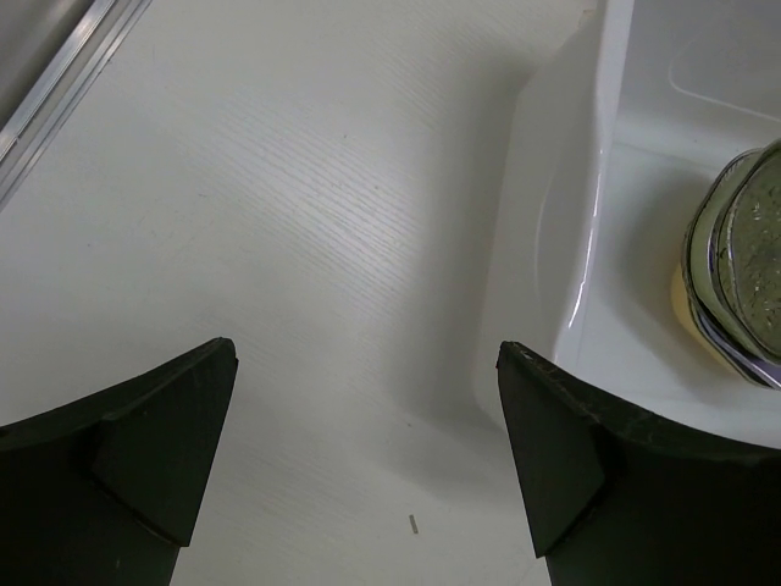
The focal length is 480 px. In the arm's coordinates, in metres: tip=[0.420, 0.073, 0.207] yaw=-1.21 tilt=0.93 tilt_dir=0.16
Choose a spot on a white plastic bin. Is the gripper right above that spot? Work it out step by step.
White plastic bin: at (663, 88)
Where the gripper would land: (304, 325)
Gap right in the picture ~ 0.259 m
Gap up in the picture ~ 0.177 m
Picture right, in the arm's axes = (cos(yaw), sin(yaw)) = (cos(-1.21), sin(-1.21)) = (0.353, -0.936)
Picture up, in the arm's axes = (-sin(yaw), cos(yaw)) = (0.936, 0.353)
Move = gap right * picture right + gap up * picture up = 0.259 * (0.353, -0.936) + 0.177 * (0.936, 0.353) = (0.257, -0.180) m
New position = tip + move = (0.420, 0.073) + (0.257, -0.180) = (0.677, -0.107) m
Length of the move = sqrt(0.257**2 + (-0.180)**2) = 0.314 m
Lined up (within 0.02 m)? 0.314 >= 0.02, so no
